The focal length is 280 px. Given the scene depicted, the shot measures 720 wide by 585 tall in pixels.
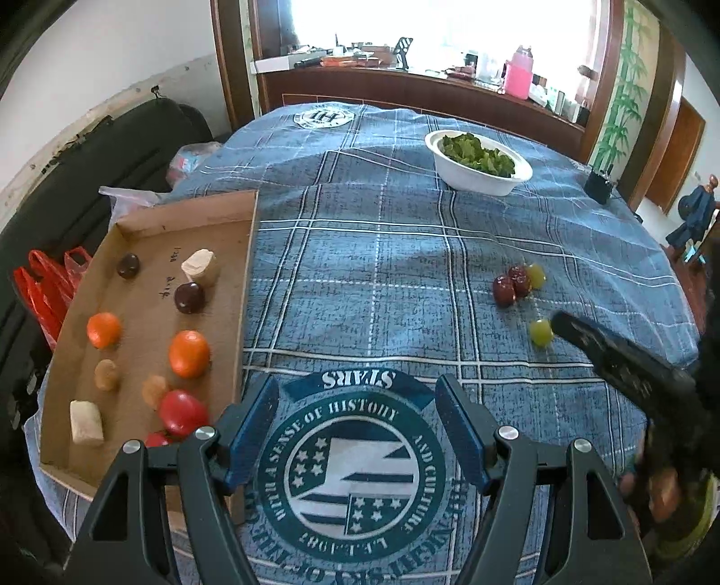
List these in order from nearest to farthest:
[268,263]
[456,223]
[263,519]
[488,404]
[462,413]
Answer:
[462,413] < [263,519] < [488,404] < [268,263] < [456,223]

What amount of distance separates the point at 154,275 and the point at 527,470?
323mm

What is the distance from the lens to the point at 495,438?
7.1 centimetres

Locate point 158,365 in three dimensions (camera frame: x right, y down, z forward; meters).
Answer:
(-0.162, 0.050, 0.181)

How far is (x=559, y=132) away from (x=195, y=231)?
0.900 m

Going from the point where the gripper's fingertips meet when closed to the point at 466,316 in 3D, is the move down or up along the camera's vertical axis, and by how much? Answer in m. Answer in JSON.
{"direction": "up", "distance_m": 0.025}

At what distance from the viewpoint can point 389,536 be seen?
0.125m

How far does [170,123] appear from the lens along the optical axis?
758mm

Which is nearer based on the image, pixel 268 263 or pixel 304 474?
pixel 304 474

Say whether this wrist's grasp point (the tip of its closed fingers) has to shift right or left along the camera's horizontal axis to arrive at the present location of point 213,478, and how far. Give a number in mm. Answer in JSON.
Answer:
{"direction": "left", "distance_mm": 40}

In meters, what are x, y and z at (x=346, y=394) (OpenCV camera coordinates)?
(-0.007, 0.060, 0.180)

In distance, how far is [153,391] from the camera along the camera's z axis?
0.148 metres

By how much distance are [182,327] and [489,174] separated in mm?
360

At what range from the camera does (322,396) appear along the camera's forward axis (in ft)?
0.588

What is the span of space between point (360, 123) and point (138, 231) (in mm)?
434

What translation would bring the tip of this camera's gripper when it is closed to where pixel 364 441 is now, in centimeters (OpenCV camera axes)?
(0.5, 5.3, 3.2)

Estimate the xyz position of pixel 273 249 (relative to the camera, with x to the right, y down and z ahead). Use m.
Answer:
(-0.082, -0.054, 0.262)

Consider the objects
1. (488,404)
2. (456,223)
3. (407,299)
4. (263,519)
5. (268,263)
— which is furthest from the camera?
(456,223)

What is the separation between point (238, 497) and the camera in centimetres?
12.8

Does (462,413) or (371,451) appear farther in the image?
(371,451)

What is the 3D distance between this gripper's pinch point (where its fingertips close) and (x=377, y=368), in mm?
62

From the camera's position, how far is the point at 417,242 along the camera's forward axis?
0.858 ft

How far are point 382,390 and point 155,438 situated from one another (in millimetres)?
158

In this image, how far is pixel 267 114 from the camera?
498mm

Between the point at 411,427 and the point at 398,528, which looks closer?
the point at 398,528

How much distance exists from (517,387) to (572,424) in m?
0.064

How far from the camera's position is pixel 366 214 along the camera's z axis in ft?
0.966
